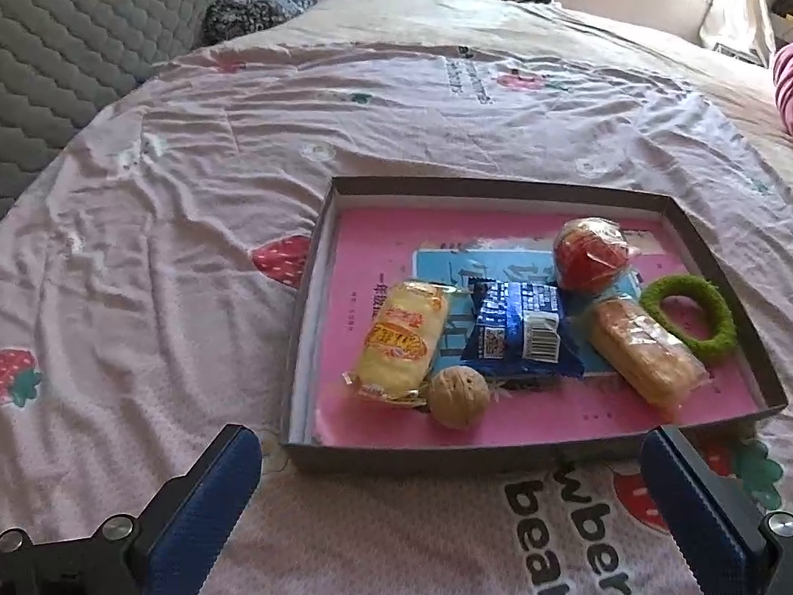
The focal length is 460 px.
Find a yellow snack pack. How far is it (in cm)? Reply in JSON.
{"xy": [400, 342], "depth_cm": 25.4}
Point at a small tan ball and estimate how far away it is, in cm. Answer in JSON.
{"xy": [459, 397], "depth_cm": 23.7}
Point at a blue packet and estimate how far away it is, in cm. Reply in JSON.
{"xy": [521, 331], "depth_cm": 26.8}
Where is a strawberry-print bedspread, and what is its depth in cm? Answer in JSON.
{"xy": [168, 250], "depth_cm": 32.7}
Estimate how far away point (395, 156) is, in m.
0.44
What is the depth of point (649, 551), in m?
0.20
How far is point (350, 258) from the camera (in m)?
0.34
